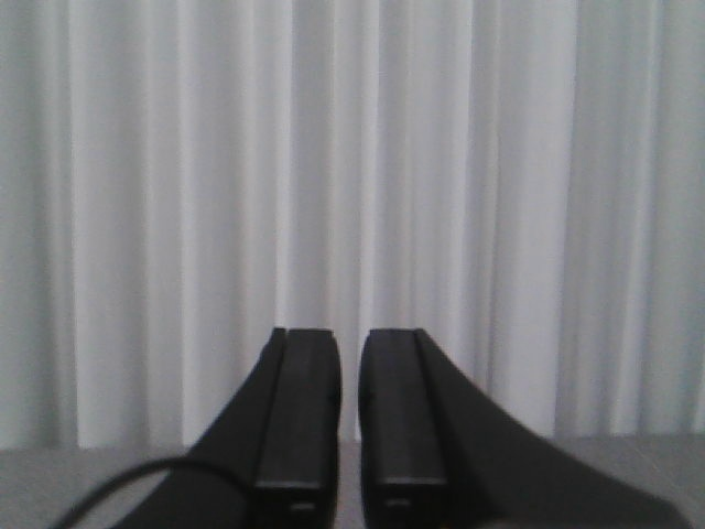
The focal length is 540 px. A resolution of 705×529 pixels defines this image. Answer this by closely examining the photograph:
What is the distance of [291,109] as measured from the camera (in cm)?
76.5

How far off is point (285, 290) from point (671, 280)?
1.927ft

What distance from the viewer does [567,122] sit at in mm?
768

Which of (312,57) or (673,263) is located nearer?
(312,57)

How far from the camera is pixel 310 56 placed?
29.93 inches

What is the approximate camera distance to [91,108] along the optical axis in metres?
0.764

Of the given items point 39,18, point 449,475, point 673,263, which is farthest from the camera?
point 673,263

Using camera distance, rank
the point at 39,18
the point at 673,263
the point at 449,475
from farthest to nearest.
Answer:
the point at 673,263 > the point at 39,18 > the point at 449,475

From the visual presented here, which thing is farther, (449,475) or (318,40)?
(318,40)

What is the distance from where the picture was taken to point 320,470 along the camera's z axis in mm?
75

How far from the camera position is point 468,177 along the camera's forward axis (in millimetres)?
780

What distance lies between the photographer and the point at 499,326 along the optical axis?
0.846 m

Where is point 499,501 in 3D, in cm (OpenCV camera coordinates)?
(1.6, 2.9, 6.1)

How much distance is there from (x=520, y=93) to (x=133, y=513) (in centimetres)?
79.9

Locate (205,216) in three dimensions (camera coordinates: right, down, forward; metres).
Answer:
(-0.215, -0.034, 0.786)

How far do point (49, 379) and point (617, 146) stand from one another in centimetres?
91.5

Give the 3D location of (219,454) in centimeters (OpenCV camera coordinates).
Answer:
(-1.9, 3.0, 7.6)

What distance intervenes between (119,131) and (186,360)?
34.8cm

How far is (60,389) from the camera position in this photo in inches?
32.57

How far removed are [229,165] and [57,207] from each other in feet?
0.841

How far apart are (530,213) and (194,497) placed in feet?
2.602

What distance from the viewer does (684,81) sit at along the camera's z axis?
2.589 ft

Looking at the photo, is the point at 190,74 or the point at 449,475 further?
the point at 190,74
